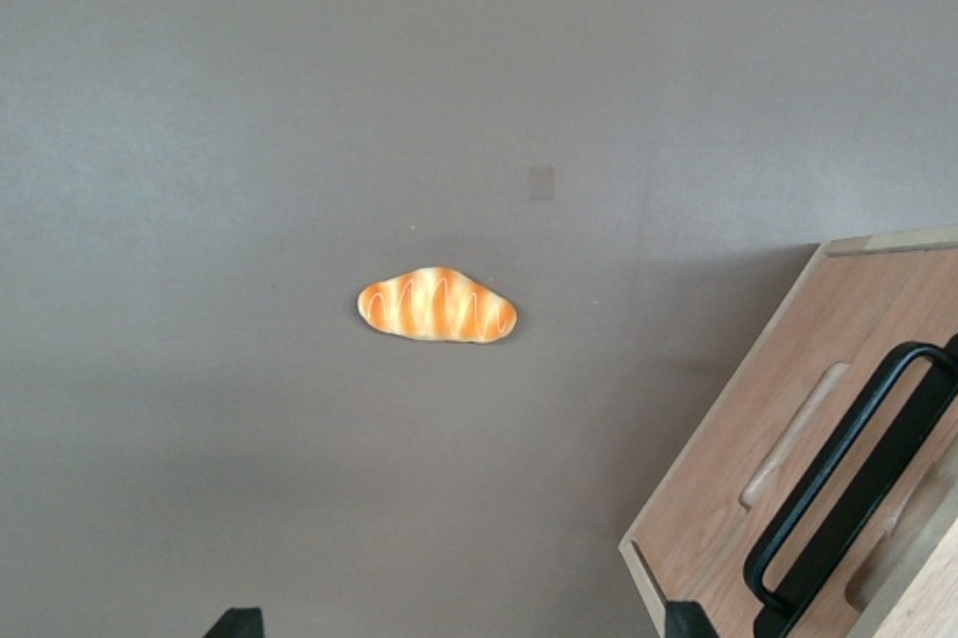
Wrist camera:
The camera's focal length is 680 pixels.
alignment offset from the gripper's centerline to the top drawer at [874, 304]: 10.5in right, 1.7in up
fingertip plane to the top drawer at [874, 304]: 12.4in
